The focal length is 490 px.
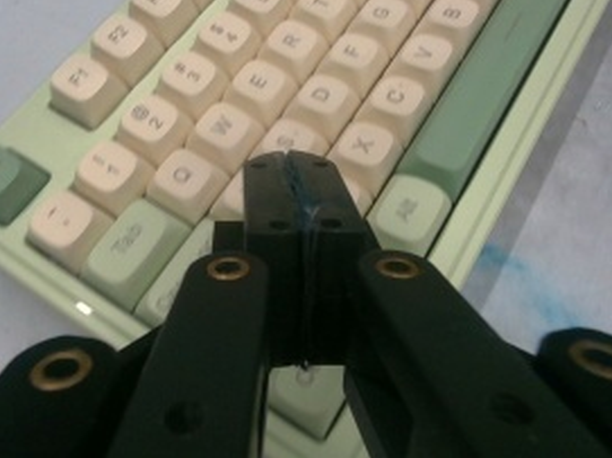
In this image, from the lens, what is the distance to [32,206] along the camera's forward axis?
132 mm

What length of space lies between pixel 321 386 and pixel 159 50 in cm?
11.4

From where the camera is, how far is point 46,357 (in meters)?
0.061

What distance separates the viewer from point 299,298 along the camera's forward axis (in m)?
0.088

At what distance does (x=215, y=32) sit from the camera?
0.150 m

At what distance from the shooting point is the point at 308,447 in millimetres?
111

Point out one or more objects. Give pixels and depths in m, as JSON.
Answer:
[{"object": "keyboard", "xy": [278, 66], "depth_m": 0.151}]

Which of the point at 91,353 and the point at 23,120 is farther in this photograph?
the point at 23,120

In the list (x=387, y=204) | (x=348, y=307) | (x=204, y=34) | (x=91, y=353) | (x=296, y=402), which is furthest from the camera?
(x=204, y=34)

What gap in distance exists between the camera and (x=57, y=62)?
197mm

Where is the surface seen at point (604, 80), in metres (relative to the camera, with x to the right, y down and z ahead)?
(0.103, -0.052, 0.179)

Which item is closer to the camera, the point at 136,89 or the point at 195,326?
the point at 195,326

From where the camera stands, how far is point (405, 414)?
0.246 feet

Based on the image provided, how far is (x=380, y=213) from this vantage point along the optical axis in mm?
127

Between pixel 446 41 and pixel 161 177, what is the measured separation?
9.3cm

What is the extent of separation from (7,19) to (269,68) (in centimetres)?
14.8

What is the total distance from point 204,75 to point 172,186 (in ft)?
0.122

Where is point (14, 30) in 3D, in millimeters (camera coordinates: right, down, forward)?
(-131, -89, 207)
